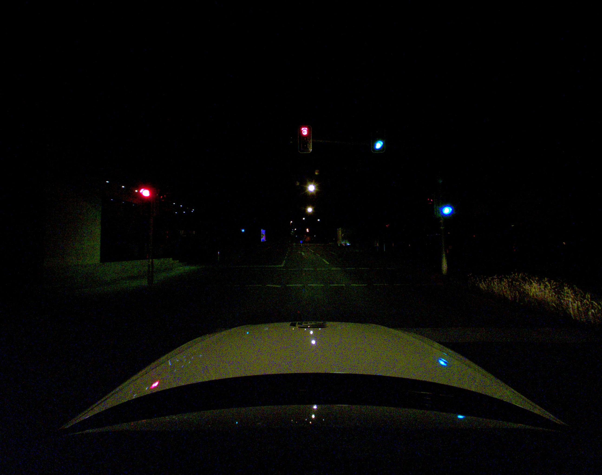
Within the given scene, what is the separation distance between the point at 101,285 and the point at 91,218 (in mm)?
2119

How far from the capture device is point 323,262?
1446 cm

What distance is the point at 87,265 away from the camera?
22.7ft

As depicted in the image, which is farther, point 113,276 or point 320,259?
point 320,259

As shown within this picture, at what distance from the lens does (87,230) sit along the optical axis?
22.7 ft

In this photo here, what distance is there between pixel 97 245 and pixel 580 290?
1264cm

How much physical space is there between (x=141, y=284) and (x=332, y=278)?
6.58 meters

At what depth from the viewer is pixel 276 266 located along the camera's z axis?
12.2 metres

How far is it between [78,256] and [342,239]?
27.7 metres

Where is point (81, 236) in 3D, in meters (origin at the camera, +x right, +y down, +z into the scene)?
(-6.69, 0.02, 6.74)

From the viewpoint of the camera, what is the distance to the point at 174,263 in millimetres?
11290

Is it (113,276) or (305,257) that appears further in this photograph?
(305,257)

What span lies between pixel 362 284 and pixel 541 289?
4.16 meters

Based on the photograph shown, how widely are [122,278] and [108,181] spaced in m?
3.58

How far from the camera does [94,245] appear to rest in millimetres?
7130

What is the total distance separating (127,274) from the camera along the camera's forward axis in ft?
27.5

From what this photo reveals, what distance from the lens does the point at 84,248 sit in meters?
6.82

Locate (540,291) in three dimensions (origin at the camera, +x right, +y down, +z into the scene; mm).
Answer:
(5310, 1229, 5090)

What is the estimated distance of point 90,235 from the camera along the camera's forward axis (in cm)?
704

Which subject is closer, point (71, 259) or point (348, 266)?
point (71, 259)

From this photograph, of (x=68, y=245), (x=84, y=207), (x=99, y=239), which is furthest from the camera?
(x=99, y=239)

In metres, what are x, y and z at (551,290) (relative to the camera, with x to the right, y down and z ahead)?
(5.49, 1.19, 5.02)

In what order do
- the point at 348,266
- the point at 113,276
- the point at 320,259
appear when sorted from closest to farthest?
the point at 113,276, the point at 348,266, the point at 320,259
